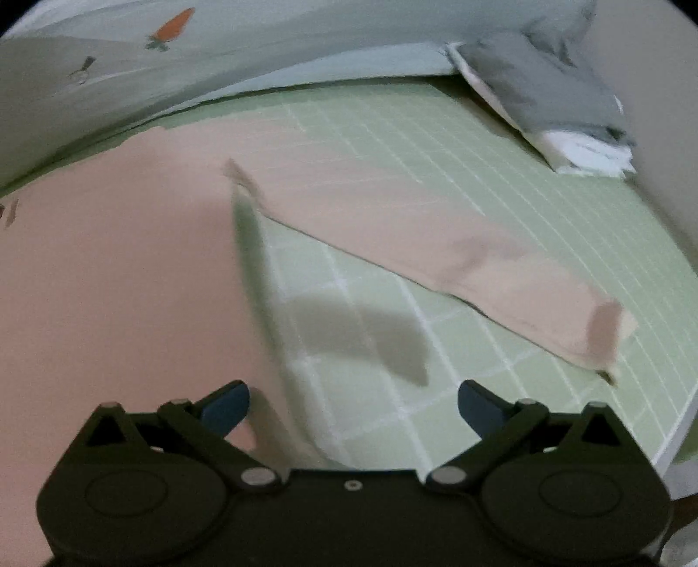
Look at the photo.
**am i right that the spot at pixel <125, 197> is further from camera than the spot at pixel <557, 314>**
yes

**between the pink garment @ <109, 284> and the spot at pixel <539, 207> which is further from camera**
the spot at pixel <539, 207>

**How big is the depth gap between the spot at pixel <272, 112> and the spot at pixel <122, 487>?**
0.334 m

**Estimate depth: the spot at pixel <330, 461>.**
0.144 m

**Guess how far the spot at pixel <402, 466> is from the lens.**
0.145 m

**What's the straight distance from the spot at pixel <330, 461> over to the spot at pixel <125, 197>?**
0.304 m

